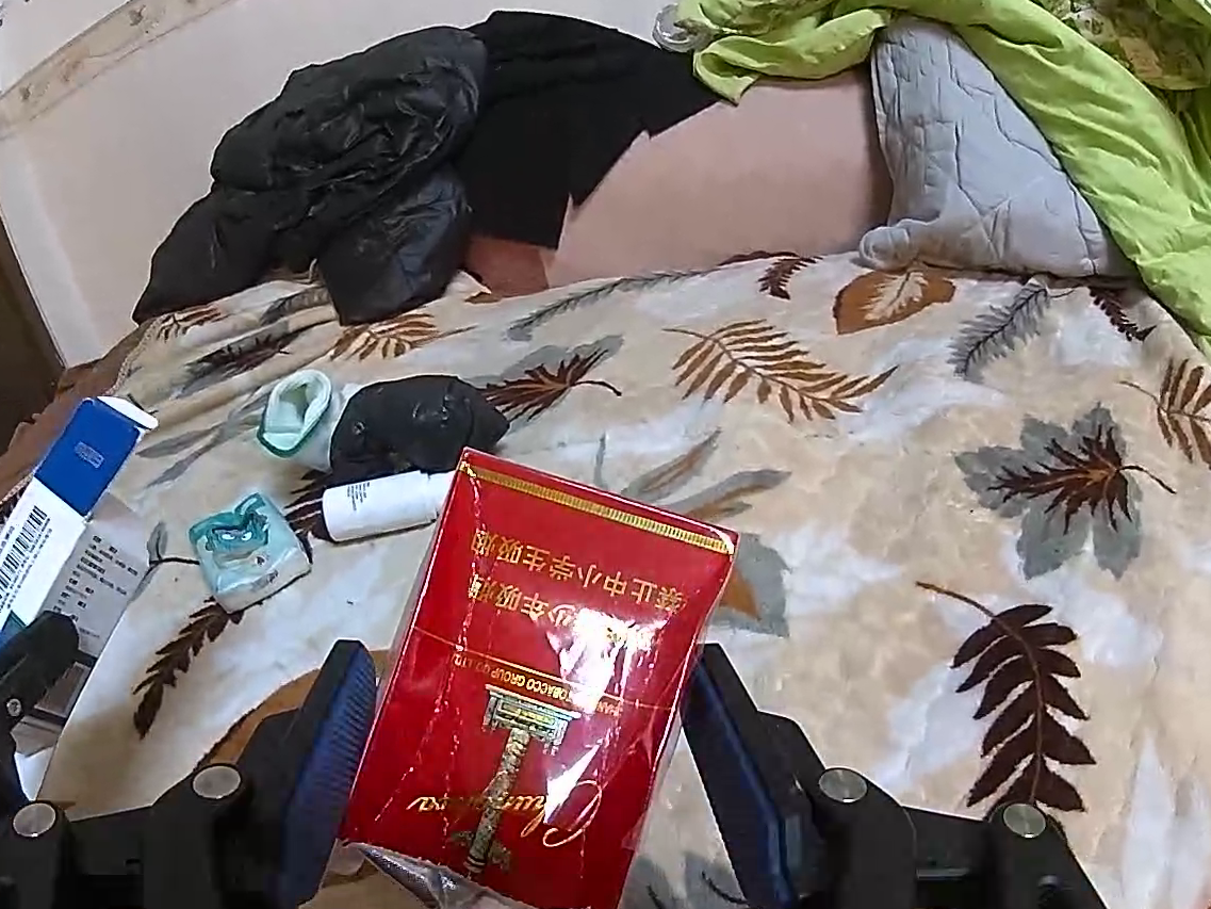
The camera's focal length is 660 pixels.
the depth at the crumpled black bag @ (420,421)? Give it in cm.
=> 34.8 cm.
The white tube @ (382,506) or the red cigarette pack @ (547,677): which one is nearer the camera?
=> The red cigarette pack.
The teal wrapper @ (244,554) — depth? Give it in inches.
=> 13.2 in.
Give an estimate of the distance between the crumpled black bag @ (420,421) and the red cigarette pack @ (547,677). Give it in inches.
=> 10.0 in.
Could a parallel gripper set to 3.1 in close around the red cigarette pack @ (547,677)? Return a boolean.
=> True
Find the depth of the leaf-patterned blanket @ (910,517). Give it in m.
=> 0.279 m.
